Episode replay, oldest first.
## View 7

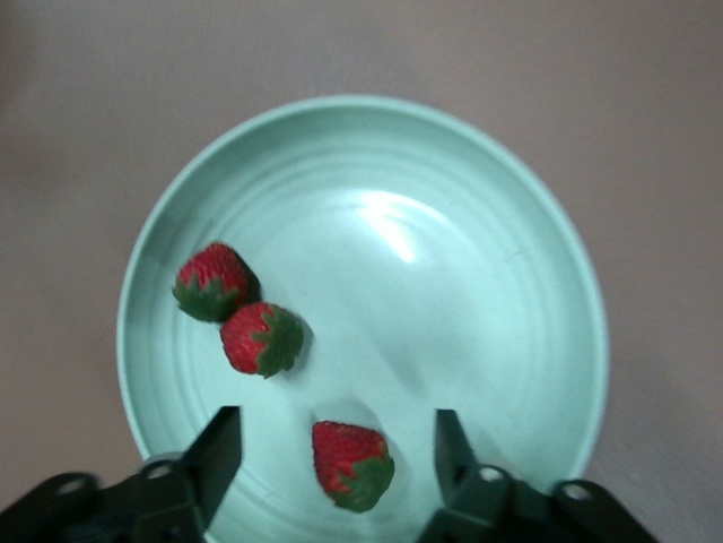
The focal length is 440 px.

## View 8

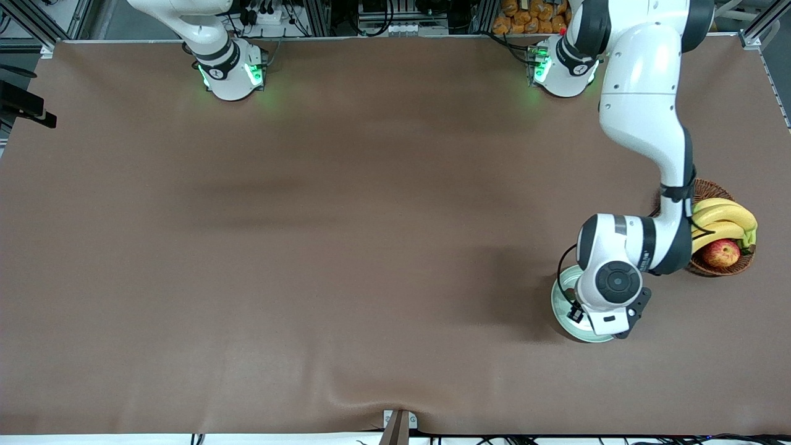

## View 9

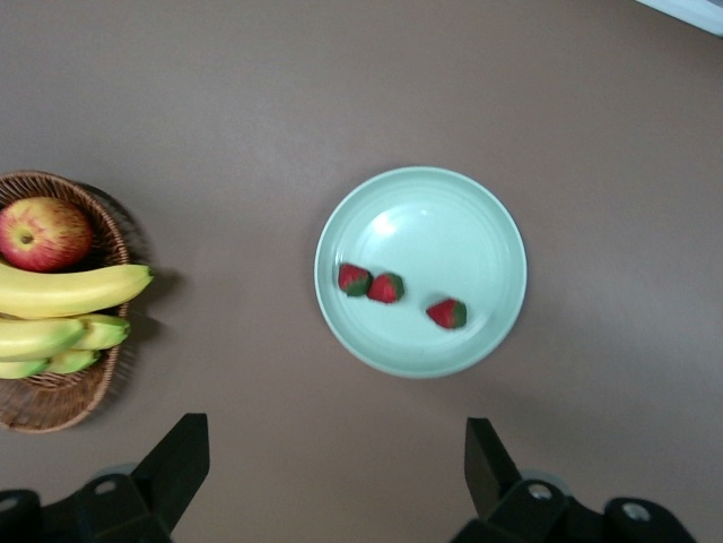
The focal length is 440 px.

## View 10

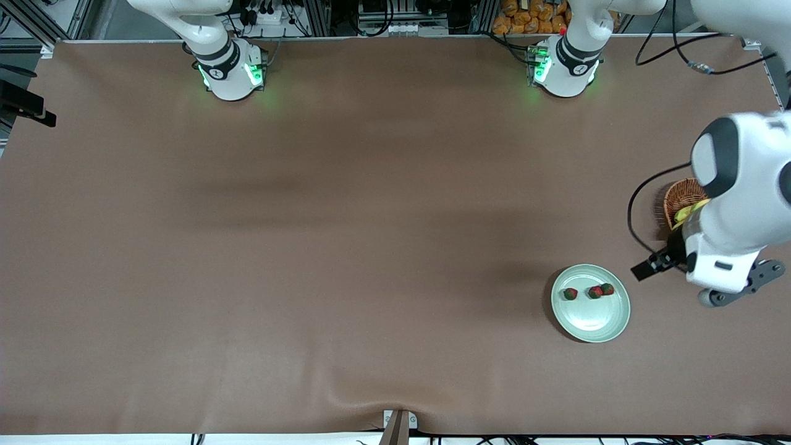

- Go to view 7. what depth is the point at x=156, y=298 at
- about 201 mm
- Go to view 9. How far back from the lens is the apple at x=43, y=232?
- about 397 mm
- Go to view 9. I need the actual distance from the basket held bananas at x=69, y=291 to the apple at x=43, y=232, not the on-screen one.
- about 59 mm
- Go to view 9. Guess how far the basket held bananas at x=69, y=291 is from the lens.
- about 395 mm
